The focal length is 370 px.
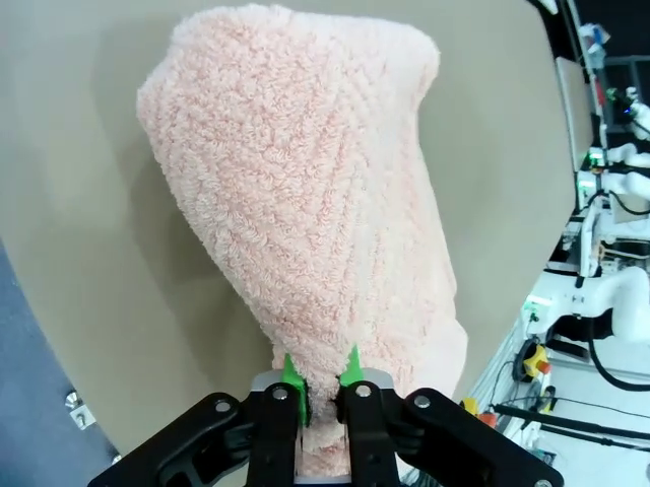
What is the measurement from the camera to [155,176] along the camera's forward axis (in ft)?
0.565

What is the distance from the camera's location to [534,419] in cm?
69.2

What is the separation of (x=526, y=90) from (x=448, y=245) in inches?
17.48

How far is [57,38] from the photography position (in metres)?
0.125

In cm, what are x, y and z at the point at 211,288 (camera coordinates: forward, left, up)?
(19.7, 6.2, -2.2)

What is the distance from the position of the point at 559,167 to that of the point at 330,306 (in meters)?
0.896

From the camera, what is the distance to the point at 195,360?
0.191 meters

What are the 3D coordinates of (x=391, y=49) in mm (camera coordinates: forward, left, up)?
(115, -24, 70)

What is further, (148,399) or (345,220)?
(148,399)

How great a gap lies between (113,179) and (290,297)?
0.113 metres

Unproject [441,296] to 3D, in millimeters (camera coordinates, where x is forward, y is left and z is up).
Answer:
(200, -66, -27)

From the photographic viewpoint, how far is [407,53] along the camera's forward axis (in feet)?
0.394

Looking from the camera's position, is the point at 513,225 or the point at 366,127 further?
the point at 513,225

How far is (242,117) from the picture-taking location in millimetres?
100

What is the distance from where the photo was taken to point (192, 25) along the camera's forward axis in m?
0.095

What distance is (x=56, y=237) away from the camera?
5.46 inches

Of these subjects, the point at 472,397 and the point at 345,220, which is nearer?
the point at 345,220

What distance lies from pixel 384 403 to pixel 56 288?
0.492 ft

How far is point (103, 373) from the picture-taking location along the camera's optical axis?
15.5 centimetres

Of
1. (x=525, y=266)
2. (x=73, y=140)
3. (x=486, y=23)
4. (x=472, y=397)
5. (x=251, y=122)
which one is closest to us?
(x=251, y=122)

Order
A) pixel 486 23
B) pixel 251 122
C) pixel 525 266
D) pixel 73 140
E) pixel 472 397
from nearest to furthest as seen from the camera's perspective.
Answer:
pixel 251 122, pixel 73 140, pixel 486 23, pixel 525 266, pixel 472 397

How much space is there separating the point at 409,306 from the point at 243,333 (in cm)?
10.0

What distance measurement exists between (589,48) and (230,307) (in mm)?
4367
